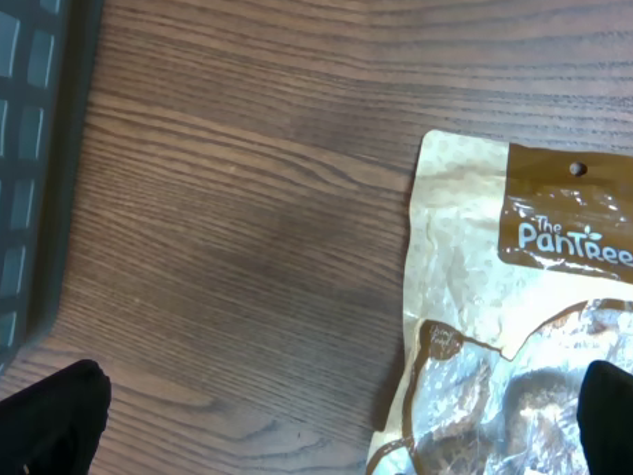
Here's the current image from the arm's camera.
Right now, the tan-and-brown snack pouch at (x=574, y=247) is 16.2 cm from the gripper tips.
